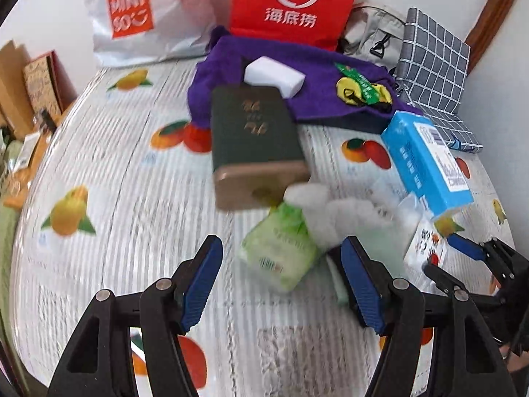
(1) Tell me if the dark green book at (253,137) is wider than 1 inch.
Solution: Yes
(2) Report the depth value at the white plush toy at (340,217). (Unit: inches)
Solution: 7.3 inches
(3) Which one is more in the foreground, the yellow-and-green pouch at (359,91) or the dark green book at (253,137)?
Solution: The dark green book
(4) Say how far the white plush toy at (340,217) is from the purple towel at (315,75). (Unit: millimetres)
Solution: 298 millimetres
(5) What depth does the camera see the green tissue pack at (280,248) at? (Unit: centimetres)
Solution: 17.5 centimetres
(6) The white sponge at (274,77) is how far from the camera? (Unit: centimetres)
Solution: 29.7 centimetres
